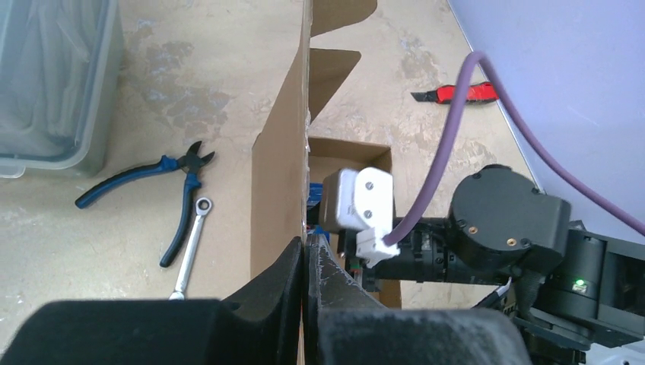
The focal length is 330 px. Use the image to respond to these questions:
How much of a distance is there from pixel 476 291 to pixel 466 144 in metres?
0.252

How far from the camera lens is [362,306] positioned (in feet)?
0.247

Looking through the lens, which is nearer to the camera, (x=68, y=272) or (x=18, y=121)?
(x=18, y=121)

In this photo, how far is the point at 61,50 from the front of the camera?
0.245 metres

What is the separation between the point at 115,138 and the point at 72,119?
0.124 m

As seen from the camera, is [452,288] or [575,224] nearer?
[452,288]

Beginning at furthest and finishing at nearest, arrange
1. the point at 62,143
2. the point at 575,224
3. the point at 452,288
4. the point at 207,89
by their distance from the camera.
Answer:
the point at 575,224
the point at 452,288
the point at 207,89
the point at 62,143

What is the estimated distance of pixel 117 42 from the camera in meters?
0.345

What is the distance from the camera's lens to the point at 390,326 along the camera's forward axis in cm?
3.3

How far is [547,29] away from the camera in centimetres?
56.3

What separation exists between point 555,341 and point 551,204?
0.111m

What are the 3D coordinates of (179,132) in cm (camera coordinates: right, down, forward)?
(-18.6, -6.6, 41.0)

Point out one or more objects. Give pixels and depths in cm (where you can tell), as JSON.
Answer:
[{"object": "cardboard", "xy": [280, 175]}, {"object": "wrench", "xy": [190, 246], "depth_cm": 38.2}]

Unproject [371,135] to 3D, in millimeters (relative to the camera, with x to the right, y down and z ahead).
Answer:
(69, -78, 513)

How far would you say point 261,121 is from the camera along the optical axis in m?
0.452

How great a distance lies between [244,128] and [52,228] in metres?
0.239

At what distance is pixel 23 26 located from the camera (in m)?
0.208

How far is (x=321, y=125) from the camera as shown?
484mm
